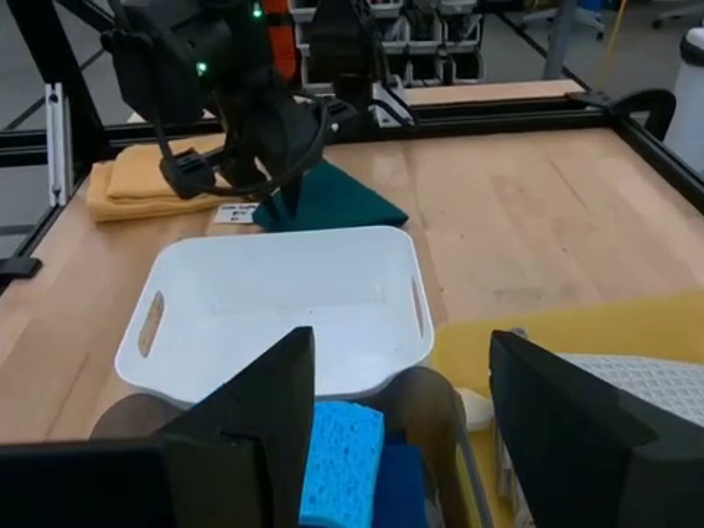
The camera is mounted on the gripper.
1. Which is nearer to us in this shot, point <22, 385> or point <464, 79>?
That's point <22, 385>.
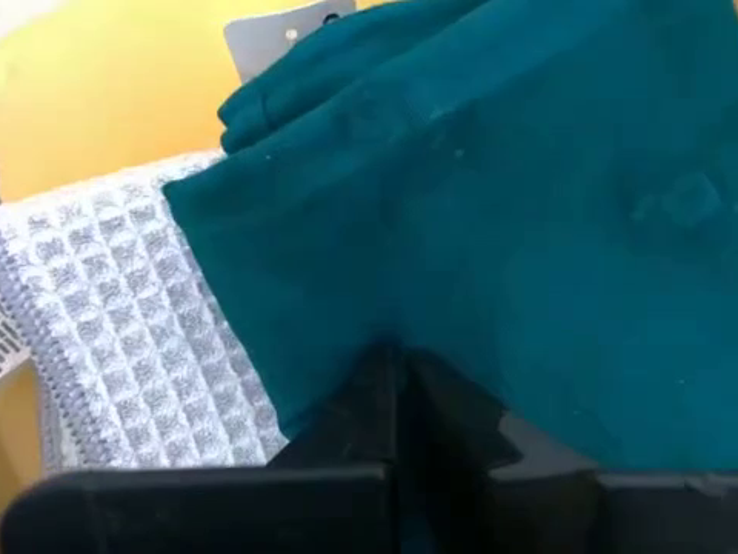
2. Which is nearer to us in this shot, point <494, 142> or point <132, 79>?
That's point <494, 142>.
